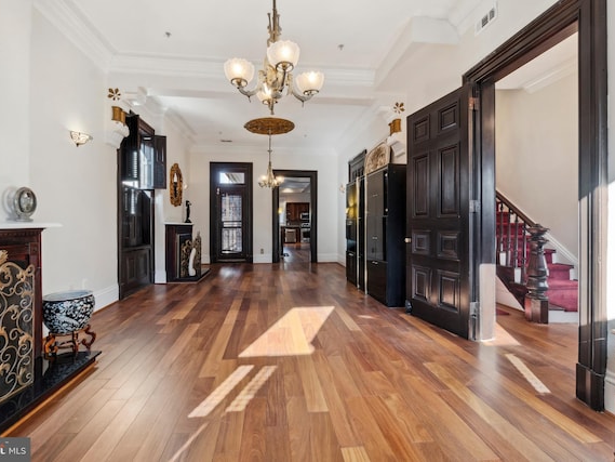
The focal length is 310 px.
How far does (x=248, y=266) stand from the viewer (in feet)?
25.8

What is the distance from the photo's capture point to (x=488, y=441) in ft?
4.91

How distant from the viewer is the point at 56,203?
9.94 feet

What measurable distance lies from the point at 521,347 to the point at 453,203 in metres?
1.37

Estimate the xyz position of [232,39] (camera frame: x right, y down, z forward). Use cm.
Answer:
(-87, -222, 355)

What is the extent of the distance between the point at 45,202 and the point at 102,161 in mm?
1229

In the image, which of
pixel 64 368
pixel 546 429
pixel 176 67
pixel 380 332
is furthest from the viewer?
pixel 176 67

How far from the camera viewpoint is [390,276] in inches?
161

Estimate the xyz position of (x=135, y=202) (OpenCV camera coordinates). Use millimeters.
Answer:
(-2855, -466, 5044)

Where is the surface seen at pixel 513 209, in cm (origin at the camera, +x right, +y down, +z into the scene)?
(277, -29, 420)

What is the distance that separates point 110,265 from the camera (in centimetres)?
410

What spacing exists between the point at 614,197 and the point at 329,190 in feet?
24.1

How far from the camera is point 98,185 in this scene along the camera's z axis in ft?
12.6

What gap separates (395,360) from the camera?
2391 millimetres

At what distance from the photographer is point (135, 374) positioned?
2126 mm

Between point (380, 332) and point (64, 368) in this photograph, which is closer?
point (64, 368)

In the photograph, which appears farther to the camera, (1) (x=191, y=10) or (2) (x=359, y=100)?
(2) (x=359, y=100)

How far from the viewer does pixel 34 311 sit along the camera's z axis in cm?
193

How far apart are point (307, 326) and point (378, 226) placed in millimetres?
1816

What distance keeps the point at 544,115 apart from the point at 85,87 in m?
6.14

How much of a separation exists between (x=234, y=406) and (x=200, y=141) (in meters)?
7.44

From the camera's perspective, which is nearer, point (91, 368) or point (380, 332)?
point (91, 368)

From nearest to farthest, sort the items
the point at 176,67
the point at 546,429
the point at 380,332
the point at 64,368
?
the point at 546,429
the point at 64,368
the point at 380,332
the point at 176,67
